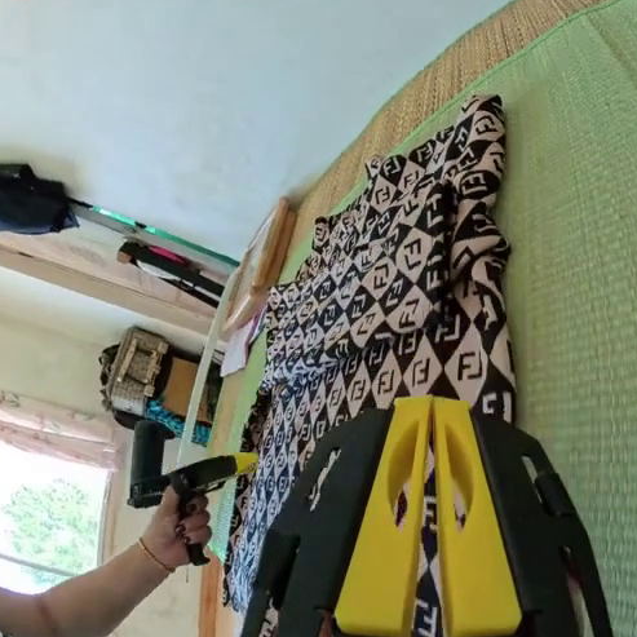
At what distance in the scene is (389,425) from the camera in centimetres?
9.9

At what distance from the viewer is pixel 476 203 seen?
23.8 centimetres

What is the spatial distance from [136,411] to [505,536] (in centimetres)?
252.7

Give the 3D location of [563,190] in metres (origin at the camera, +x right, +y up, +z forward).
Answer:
(0.149, 0.093, 0.196)

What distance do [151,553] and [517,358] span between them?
513 millimetres

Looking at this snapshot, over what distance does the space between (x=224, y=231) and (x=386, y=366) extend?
3.422ft

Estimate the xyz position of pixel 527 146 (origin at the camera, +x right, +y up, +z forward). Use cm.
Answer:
(15.4, 14.9, 25.0)

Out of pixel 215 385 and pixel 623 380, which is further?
pixel 215 385

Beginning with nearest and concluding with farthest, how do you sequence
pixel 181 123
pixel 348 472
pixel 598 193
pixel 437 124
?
1. pixel 348 472
2. pixel 598 193
3. pixel 437 124
4. pixel 181 123

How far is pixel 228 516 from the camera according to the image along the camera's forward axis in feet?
1.985

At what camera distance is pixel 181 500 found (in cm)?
42.6

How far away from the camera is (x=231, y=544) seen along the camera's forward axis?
49.8 cm

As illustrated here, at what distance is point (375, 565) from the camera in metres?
0.059

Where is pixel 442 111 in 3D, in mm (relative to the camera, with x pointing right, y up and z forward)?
(139, 275, 427)

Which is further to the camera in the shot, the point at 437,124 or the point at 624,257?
the point at 437,124

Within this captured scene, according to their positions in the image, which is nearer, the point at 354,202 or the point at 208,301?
the point at 354,202

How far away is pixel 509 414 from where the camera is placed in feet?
0.523

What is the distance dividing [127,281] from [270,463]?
5.688 ft

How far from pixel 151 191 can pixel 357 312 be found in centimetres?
100.6

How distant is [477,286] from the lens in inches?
8.24

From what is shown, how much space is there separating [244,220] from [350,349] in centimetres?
90.4

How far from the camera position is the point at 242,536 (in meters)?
0.475

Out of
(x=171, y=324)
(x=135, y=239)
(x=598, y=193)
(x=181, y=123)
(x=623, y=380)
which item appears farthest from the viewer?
(x=171, y=324)
